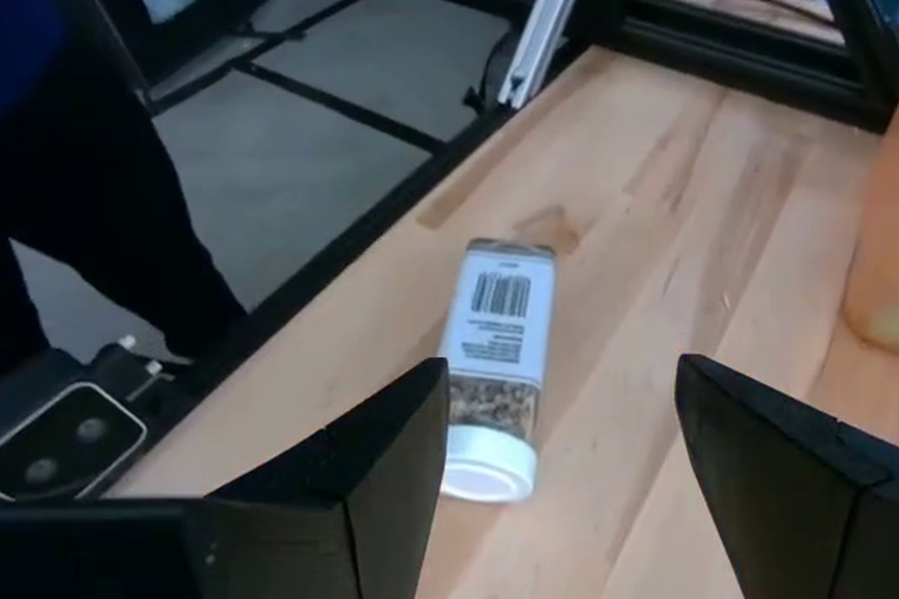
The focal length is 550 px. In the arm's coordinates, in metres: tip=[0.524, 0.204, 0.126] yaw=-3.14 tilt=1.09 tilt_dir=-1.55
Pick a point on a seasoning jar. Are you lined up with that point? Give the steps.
Seasoning jar: at (493, 348)
Going straight down, the gripper lands at: (561, 569)
Gap right in the picture ≈ -0.024 m
Gap up in the picture ≈ 0.067 m
Picture right, in the arm's axes = (cos(yaw), sin(yaw)) = (cos(-3.14), sin(-3.14)) = (-1.000, -0.002)
Picture up, in the arm's axes = (-sin(yaw), cos(yaw)) = (0.002, -1.000)
Move = gap right * picture right + gap up * picture up = -0.024 * (-1.000, -0.002) + 0.067 * (0.002, -1.000) = (0.024, -0.067) m
Target = tip + move = (0.524, 0.204) + (0.024, -0.067) = (0.548, 0.137) m
Distance to move = sqrt(0.024^2 + (-0.067)^2) = 0.071 m
Lined up (within 0.02 m)? 0.071 >= 0.02, so no
